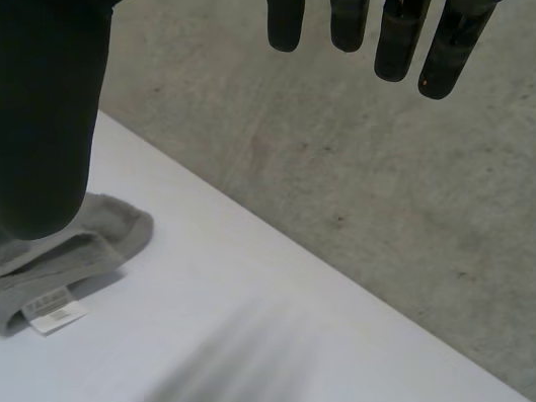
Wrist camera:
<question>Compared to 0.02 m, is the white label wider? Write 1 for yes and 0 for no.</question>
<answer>1</answer>
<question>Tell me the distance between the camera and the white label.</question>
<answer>0.329 m</answer>
